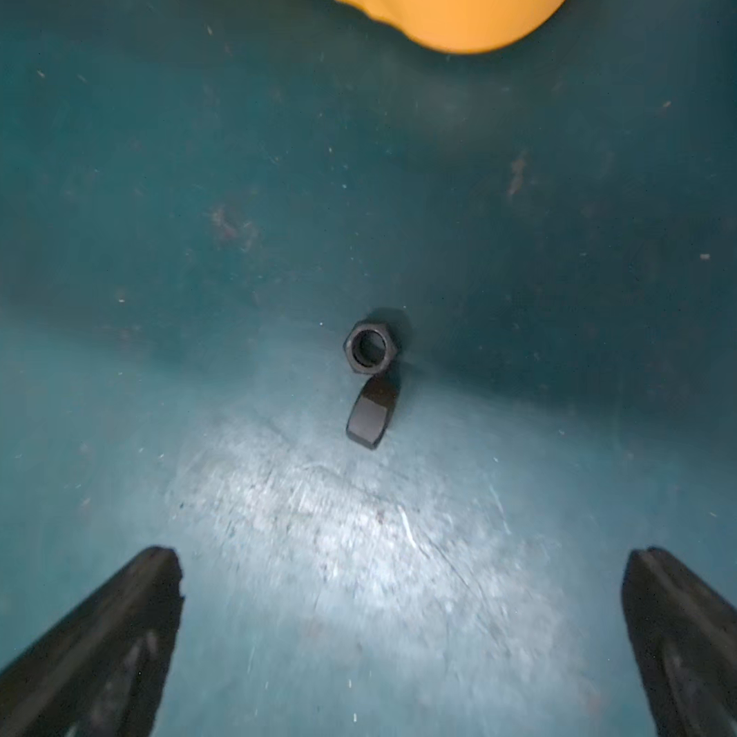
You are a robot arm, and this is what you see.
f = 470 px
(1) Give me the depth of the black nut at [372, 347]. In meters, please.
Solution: About 0.175 m from the camera.
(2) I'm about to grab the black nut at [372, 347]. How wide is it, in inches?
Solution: Just about 0.8 in.
